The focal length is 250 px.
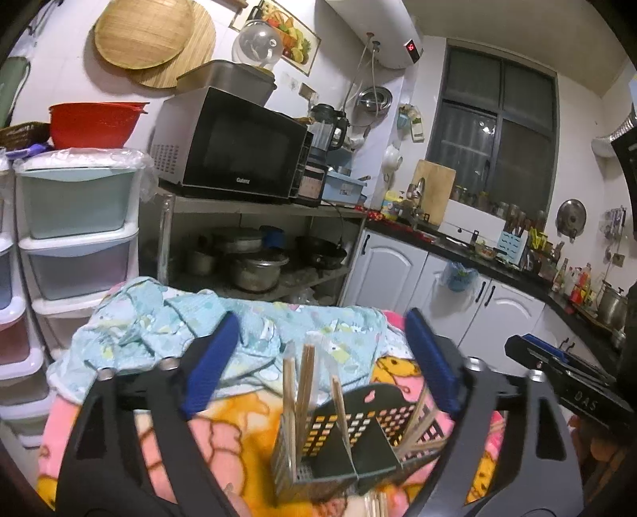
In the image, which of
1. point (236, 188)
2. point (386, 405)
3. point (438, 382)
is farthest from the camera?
point (236, 188)

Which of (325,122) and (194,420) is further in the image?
(325,122)

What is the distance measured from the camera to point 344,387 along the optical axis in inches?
15.19

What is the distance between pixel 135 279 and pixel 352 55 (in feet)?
5.877

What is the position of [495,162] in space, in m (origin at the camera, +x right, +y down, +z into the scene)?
(1.450, -0.743, 1.529)

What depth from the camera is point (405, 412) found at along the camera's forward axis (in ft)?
0.788

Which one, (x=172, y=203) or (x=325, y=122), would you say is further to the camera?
(x=325, y=122)

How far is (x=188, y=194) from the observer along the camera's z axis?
55.0cm

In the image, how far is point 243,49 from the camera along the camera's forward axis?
73.5cm

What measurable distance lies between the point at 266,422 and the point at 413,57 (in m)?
2.055

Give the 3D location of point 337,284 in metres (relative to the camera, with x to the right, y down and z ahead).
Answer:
(0.122, 0.202, 1.590)

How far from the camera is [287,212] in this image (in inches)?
33.47

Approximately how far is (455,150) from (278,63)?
1.602 m

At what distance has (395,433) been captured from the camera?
0.250 m

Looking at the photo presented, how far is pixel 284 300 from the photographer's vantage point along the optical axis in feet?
3.710

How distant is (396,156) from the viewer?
1.648 m

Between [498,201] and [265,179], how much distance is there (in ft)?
5.901

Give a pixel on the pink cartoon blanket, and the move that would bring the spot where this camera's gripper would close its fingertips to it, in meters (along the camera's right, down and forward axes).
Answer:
(235, 429), offset (-0.112, 0.205, 0.127)

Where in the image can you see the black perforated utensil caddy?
(358, 429)
